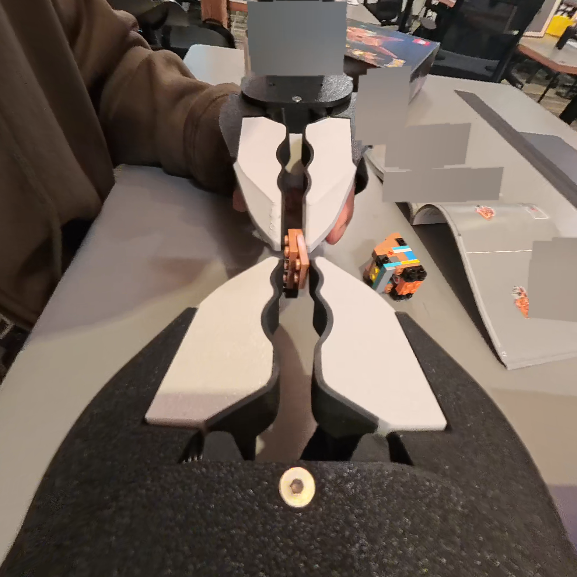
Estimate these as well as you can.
| the spot at pixel <428, 388> distance to camera | 7.1 centimetres. |
| farther-by the spot at pixel <462, 294> vs the spot at pixel <287, 218> | 4.5 centimetres. |
| camera-to-studded plates at <294, 262> distance | 13.0 centimetres. |
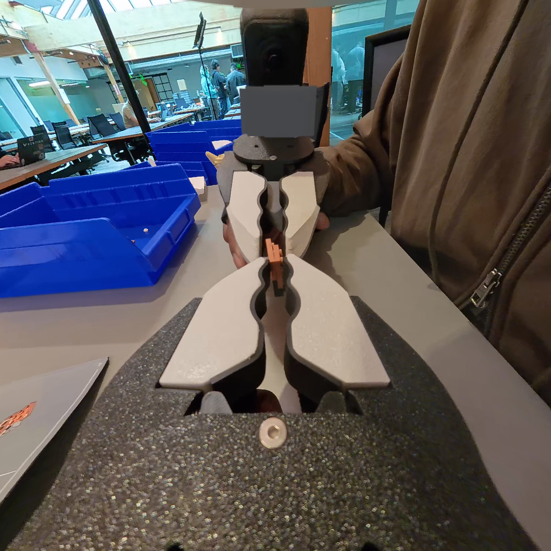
| the spot at pixel <370, 235> distance to camera | 33.6 centimetres. |
| camera-to-spot at pixel <269, 216> distance | 21.6 centimetres. |
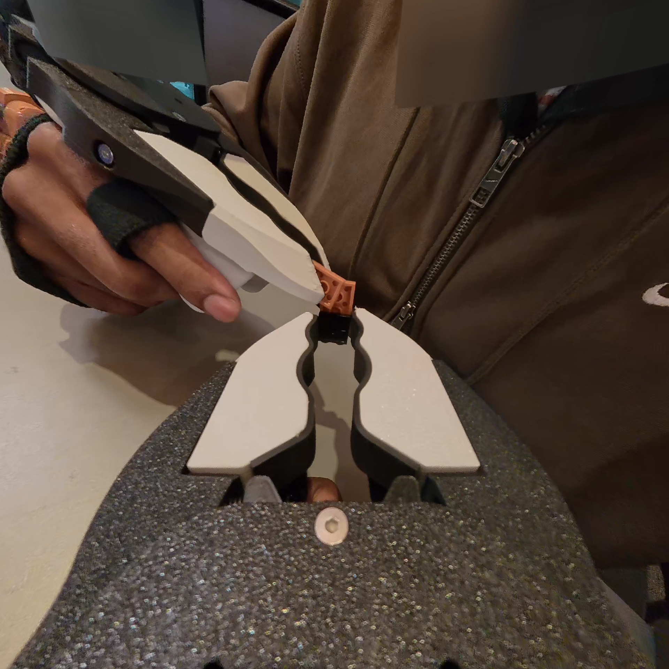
| the small black brick at <333, 328> distance to camera | 14.0 centimetres. |
| camera-to-orange plate at <338, 295> distance | 13.4 centimetres. |
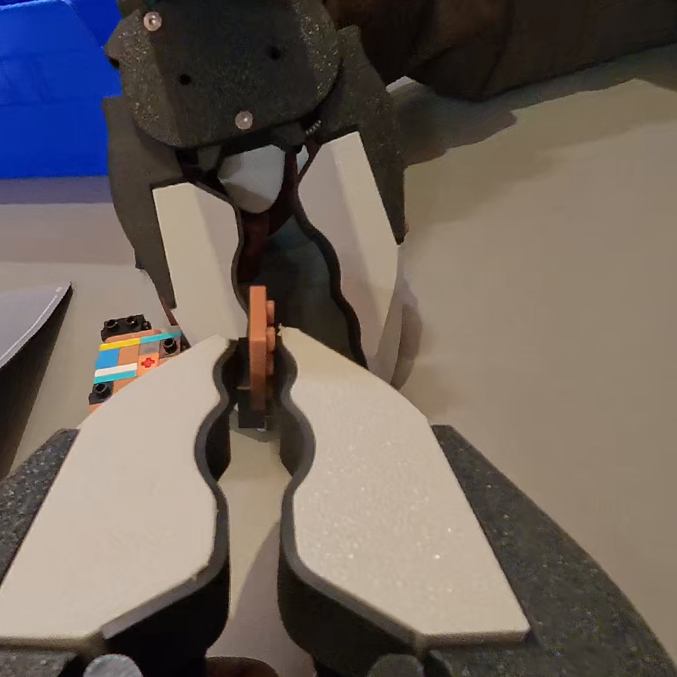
| the orange plate at <260, 326> distance to camera | 11.4 centimetres. |
| camera-to-grey table at <597, 361> distance | 21.7 centimetres. |
